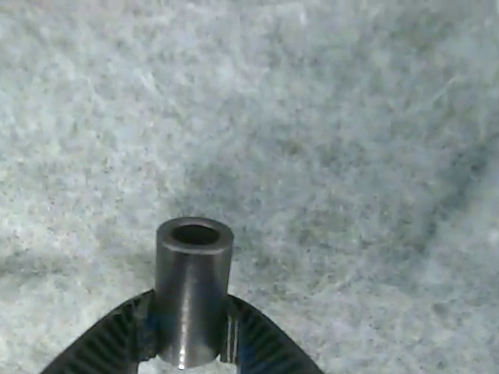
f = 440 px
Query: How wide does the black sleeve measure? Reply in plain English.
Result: The true width of the black sleeve is 19 millimetres.
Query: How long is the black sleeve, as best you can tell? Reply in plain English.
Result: Physically, the black sleeve is about 39 millimetres in length.
